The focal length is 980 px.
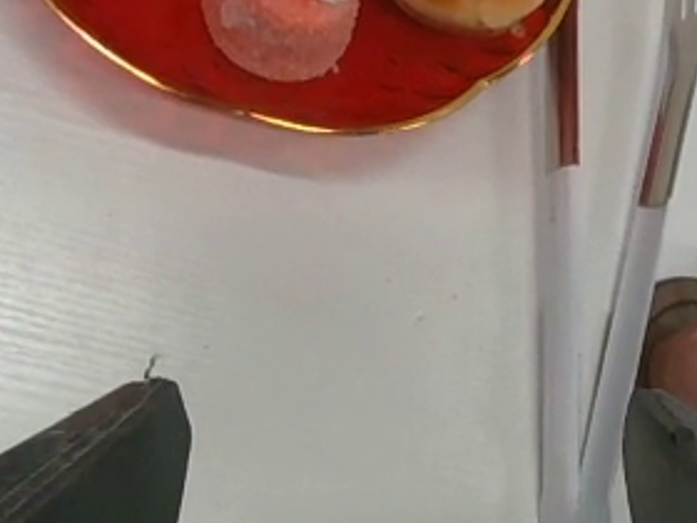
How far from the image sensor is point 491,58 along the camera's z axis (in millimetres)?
361

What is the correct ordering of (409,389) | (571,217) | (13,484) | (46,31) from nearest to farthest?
(13,484)
(46,31)
(409,389)
(571,217)

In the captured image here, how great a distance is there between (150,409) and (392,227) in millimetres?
239

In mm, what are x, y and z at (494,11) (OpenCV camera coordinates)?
(52, -89, 348)

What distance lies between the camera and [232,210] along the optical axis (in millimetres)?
345

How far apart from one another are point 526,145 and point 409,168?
2.17 inches

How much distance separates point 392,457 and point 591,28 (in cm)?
20.5

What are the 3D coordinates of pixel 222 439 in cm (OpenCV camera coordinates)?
(-4.1, 6.0, 32.9)

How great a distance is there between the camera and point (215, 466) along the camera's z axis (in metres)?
0.33

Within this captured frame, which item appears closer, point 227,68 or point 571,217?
point 227,68

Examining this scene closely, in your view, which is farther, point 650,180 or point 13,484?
point 650,180

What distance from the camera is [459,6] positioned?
34.6cm

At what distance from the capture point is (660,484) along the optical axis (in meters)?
0.12

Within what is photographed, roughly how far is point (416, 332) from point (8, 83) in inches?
6.40

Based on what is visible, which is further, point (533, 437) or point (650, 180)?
point (650, 180)

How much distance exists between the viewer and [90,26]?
30.7cm

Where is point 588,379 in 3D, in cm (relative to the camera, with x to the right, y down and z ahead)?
(9.8, 4.8, 38.9)

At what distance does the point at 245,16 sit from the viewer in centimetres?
33.2

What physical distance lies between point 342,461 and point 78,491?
24.2 centimetres

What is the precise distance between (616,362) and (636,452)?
26.1 cm

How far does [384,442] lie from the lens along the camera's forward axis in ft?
1.15

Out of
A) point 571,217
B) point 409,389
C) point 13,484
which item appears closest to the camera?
point 13,484

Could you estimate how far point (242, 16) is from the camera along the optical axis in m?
0.33
